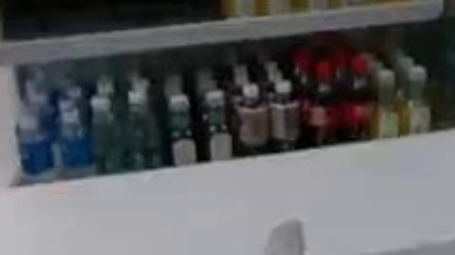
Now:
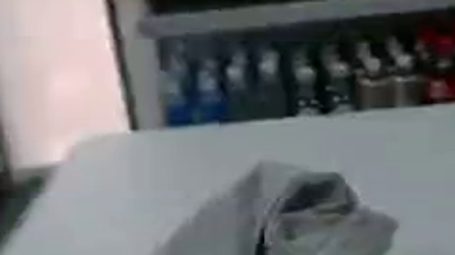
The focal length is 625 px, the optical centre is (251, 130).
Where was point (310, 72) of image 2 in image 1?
[184, 101]
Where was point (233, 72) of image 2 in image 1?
[98, 102]
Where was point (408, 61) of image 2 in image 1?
[287, 87]
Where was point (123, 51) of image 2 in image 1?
out of view
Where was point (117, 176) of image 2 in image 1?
out of view
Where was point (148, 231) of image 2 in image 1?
out of view
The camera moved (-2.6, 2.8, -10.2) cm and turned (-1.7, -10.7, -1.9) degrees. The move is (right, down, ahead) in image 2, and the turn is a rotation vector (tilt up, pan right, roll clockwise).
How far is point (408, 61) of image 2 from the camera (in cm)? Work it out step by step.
Same point in image 1: (287, 87)
Lens distortion: small
With the camera's turn undone = (287, 87) rotated by (1.7, 10.7, 1.9) degrees = (409, 70)
Shift in y = 70 - 61 = 9 px, too small to triangulate
Depth by eye ≈ 133.1 cm
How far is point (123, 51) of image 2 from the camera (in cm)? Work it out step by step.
Same point in image 1: out of view, so can't triangulate
Depth by eye ≈ 123.4 cm
